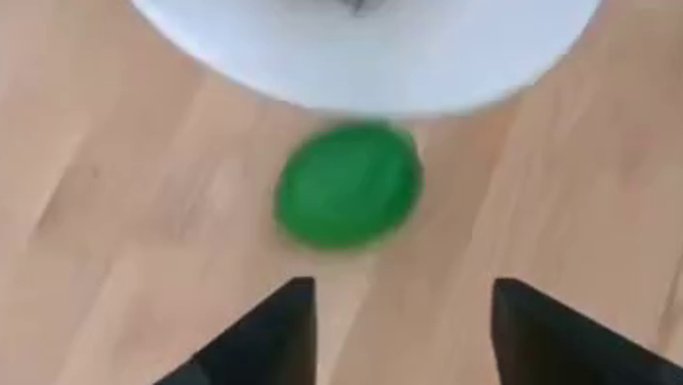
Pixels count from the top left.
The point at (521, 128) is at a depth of 405 mm.
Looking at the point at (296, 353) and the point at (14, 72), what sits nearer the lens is the point at (296, 353).
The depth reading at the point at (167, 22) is 379 mm.
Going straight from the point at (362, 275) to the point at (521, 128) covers 141 mm.
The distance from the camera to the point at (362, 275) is 377 mm.
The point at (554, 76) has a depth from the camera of 414 mm.
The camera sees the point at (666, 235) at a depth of 410 mm.
